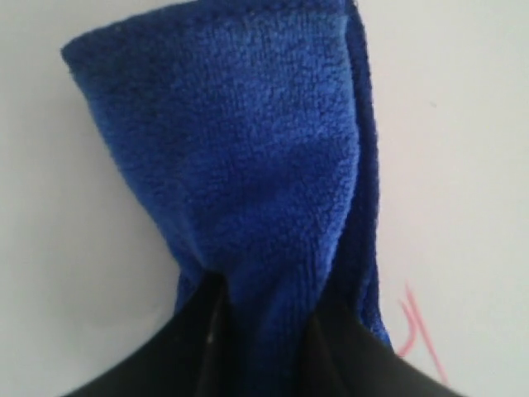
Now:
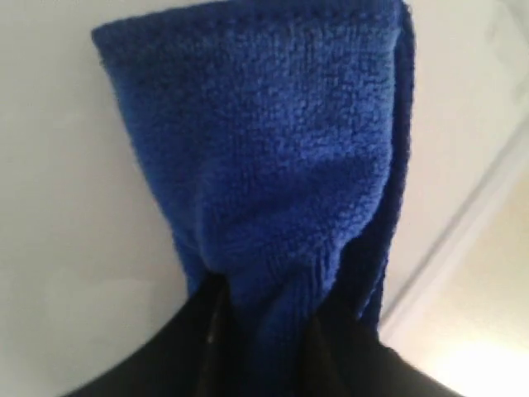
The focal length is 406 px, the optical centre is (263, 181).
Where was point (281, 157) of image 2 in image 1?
moved
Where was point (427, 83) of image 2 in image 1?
out of view
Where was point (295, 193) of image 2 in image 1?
moved
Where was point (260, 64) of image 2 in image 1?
moved
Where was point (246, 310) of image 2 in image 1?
on the gripper
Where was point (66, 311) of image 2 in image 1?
out of view
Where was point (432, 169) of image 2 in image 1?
out of view
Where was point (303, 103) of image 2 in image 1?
moved
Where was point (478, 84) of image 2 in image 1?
out of view
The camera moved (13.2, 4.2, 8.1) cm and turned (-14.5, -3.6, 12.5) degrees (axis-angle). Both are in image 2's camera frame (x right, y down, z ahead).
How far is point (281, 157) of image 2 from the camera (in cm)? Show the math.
In image 1: it moved, so can't triangulate
Estimated depth: about 9.2 cm
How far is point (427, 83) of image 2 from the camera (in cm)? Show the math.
In image 1: out of view, so can't triangulate
Estimated depth: about 13.8 cm
